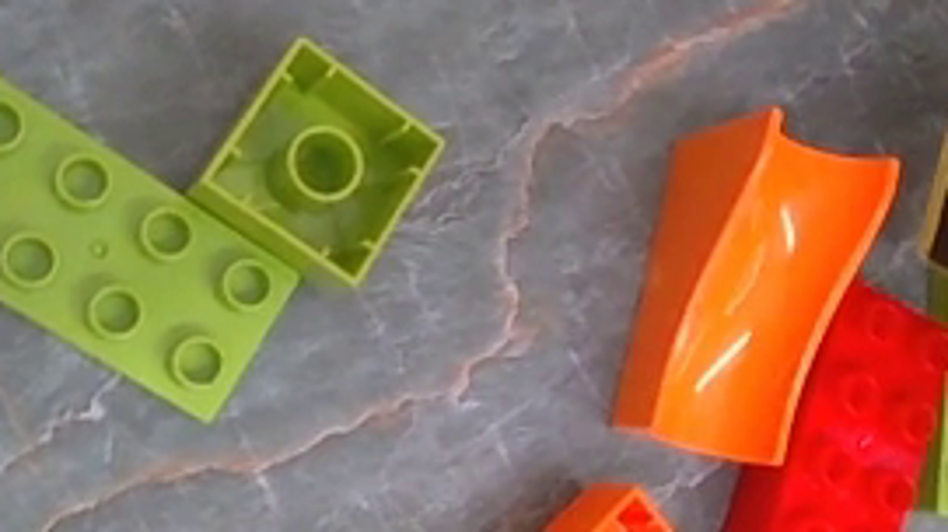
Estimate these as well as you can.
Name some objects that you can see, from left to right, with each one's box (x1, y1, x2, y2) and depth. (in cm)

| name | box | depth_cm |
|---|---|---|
| green toy brick | [189, 38, 444, 287] | 24.3 |
| orange curved toy block | [612, 108, 899, 466] | 27.1 |

